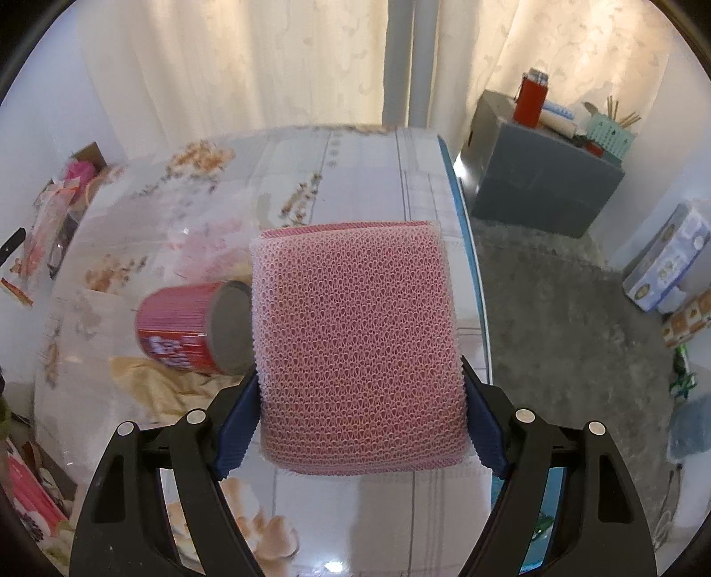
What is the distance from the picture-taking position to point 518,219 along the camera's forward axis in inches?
33.28

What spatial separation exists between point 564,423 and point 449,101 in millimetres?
1012

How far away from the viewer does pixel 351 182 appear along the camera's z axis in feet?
0.93

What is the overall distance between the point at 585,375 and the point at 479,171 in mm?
731

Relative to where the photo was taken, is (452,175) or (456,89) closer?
(452,175)

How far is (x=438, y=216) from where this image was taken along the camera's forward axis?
0.26m

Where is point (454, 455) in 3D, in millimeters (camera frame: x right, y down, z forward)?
(33, 60, 83)

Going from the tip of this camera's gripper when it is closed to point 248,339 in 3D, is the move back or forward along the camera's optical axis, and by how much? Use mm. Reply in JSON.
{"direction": "forward", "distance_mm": 33}

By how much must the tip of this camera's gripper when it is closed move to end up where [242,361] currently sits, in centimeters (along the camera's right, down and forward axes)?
(-7.6, 0.7, 2.5)

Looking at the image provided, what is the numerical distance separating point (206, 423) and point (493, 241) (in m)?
0.93

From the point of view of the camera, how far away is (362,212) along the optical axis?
0.855 ft

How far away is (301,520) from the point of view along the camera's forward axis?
0.13 m

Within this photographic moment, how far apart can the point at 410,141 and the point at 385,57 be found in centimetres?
59.5

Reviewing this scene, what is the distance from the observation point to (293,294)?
0.298ft

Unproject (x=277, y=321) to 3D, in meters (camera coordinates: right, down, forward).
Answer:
(-0.029, 0.010, 0.089)

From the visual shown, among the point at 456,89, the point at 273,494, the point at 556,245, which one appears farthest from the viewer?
the point at 556,245

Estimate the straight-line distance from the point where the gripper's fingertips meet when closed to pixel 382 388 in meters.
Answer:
0.04

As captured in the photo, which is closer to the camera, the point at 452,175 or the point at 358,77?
the point at 452,175

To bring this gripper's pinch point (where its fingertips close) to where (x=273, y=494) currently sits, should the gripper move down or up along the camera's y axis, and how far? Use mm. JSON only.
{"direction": "down", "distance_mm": 97}

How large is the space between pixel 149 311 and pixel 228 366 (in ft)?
0.23

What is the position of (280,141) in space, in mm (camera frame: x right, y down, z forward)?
(-119, -215, 335)

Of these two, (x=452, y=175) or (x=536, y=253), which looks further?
(x=536, y=253)

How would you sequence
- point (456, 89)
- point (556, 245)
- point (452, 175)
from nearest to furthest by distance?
point (452, 175) → point (456, 89) → point (556, 245)

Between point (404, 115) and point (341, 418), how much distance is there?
969 mm

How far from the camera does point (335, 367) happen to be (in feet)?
0.28

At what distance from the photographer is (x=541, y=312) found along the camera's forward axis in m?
0.70

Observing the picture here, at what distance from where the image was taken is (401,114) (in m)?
0.79
